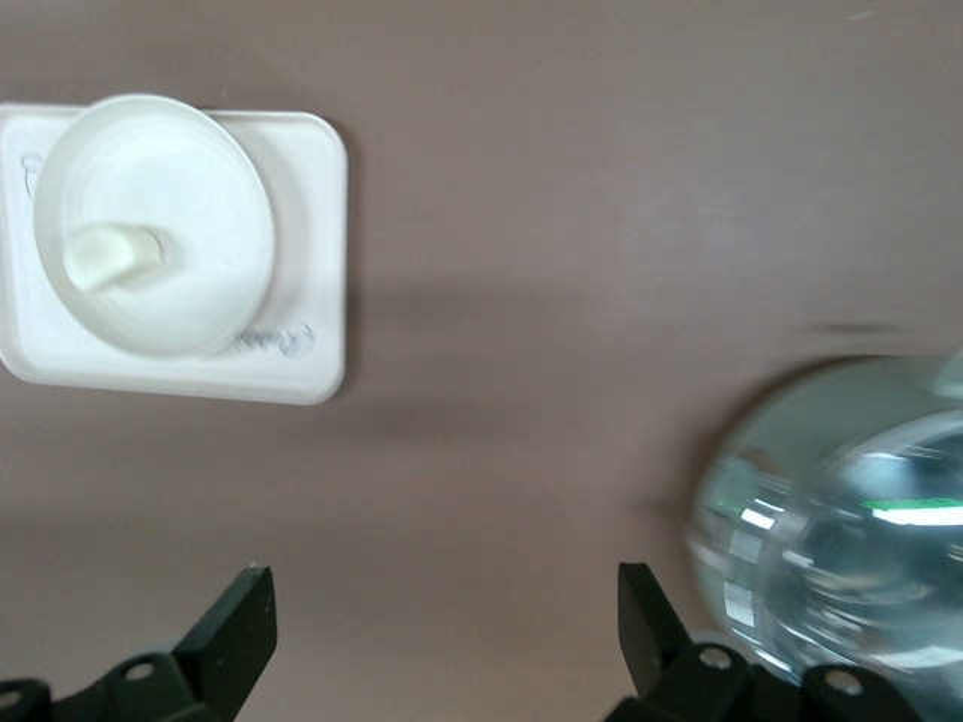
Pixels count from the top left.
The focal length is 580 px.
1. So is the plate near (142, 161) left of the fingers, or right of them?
left
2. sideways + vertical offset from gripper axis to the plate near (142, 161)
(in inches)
left: 10.1 inches, up: 7.2 inches
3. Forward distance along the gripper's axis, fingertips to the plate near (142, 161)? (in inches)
~12.5 inches
